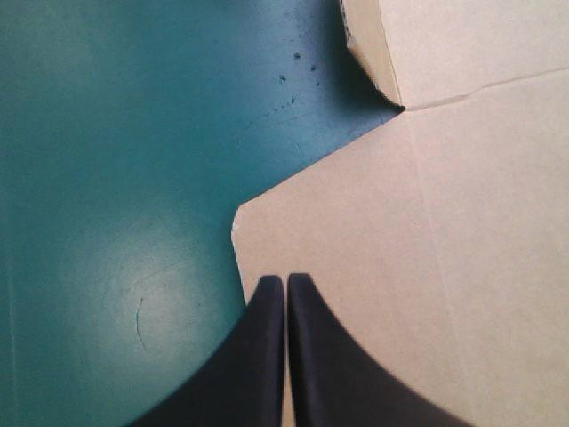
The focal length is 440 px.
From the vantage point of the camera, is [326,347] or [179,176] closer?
[326,347]

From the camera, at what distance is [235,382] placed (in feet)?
0.23

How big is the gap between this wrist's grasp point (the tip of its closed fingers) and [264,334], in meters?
0.04

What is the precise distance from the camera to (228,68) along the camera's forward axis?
23.7 centimetres

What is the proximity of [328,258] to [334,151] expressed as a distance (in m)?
0.06

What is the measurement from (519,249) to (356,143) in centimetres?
9.7

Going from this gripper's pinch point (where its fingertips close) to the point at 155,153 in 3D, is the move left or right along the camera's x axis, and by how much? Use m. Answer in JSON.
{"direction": "left", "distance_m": 0.070}

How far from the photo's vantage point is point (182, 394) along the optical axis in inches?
2.62

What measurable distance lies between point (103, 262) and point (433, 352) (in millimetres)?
182

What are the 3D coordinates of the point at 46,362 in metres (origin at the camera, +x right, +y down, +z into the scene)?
(-0.130, 0.095, 0.246)

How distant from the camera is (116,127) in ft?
0.80

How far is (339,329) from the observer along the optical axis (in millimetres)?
88

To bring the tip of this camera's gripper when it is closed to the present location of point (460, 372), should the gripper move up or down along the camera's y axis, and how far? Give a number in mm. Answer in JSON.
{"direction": "down", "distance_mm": 61}

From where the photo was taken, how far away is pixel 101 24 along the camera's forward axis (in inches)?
9.57

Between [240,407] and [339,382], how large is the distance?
0.053ft

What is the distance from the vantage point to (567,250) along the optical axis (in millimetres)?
221

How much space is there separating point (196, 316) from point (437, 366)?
0.13 meters

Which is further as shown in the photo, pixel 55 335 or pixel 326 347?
pixel 55 335

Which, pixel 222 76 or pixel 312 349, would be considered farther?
pixel 222 76

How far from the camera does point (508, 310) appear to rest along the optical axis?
22.4cm

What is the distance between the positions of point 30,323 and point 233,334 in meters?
0.21

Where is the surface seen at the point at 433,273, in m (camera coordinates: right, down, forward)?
(0.078, 0.042, 0.227)

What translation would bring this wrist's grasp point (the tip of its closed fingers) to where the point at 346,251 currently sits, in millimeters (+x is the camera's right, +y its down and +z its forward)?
(33, 0, 111)

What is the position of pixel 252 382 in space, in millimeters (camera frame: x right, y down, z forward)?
(-5, 30, 69)

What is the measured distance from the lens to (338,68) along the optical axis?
0.23 meters
